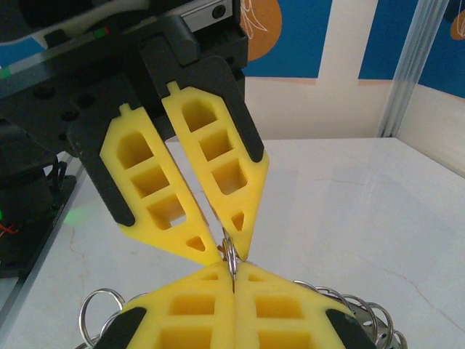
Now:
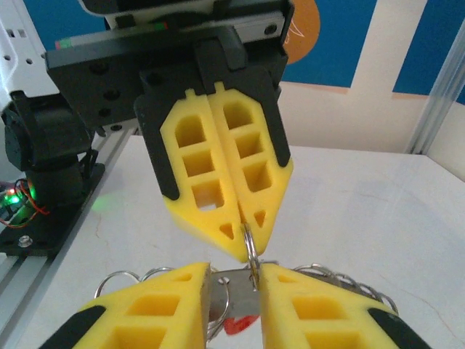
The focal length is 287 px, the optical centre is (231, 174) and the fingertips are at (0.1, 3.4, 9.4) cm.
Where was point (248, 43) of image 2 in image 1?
[197, 32]
